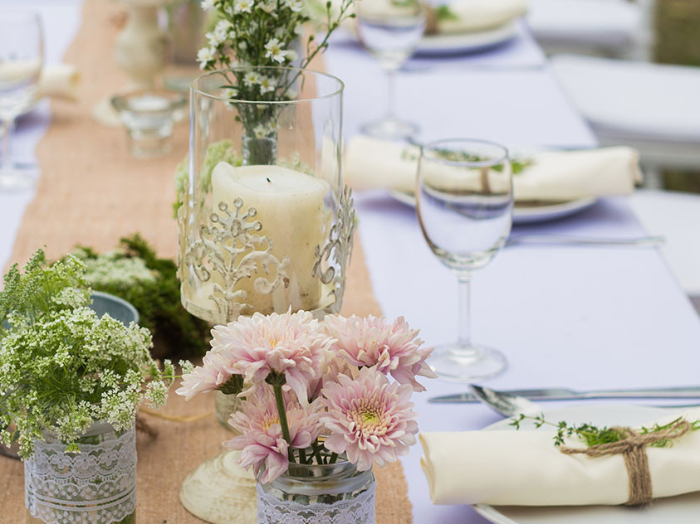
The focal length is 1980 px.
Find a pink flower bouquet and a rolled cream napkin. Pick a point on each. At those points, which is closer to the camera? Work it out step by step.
Pink flower bouquet: pixel (315, 390), depth ~ 112.9 cm
Rolled cream napkin: pixel (676, 466), depth ~ 128.3 cm
Depths: 112.9 < 128.3
Closer: pink flower bouquet
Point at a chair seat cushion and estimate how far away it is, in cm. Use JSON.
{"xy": [685, 103], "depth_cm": 282.4}
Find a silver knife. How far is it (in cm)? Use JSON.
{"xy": [605, 395], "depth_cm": 145.0}
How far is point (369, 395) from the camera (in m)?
1.116
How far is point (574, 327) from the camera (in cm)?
157.9
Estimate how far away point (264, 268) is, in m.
1.275
